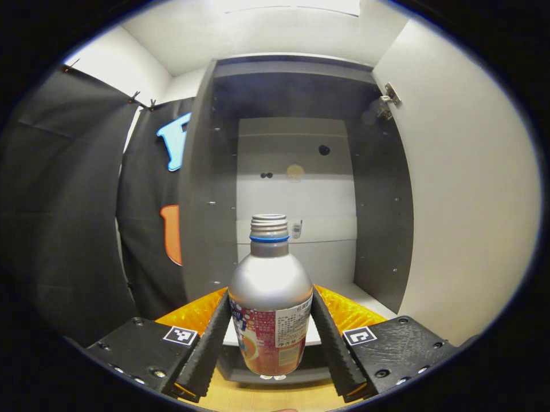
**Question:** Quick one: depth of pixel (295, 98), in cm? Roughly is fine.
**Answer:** roughly 40 centimeters

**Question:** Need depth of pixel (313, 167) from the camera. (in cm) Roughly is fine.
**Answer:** roughly 51 centimeters

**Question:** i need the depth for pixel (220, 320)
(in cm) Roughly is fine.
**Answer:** roughly 9 centimeters

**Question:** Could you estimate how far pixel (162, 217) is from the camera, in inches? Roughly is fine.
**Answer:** roughly 27 inches

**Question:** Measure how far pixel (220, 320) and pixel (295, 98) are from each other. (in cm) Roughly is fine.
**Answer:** roughly 52 centimeters

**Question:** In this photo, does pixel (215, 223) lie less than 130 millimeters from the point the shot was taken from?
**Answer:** no

